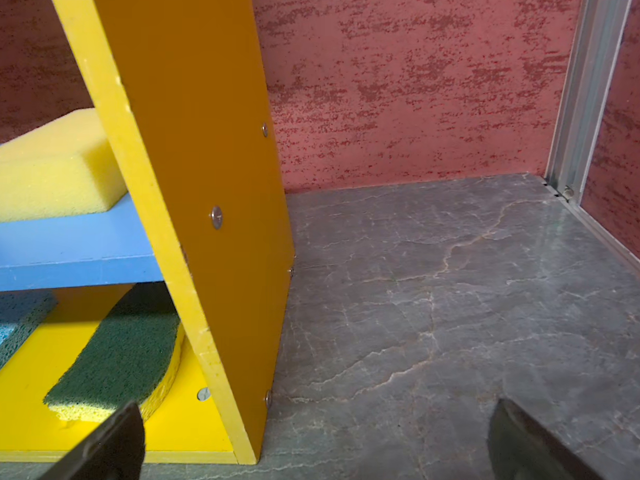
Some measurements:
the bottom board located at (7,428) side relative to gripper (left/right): left
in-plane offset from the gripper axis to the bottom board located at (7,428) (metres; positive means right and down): [-0.206, 0.134]
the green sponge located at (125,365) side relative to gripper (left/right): left
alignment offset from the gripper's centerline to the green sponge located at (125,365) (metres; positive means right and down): [-0.125, 0.097]
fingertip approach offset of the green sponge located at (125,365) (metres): 0.109
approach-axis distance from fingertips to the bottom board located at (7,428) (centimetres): 9.1
